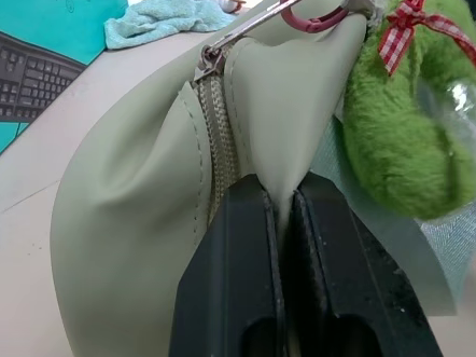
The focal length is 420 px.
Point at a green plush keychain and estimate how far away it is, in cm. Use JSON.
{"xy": [417, 165], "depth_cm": 9.4}
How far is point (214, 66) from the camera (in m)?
0.109
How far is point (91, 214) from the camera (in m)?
0.104
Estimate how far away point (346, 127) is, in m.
0.103
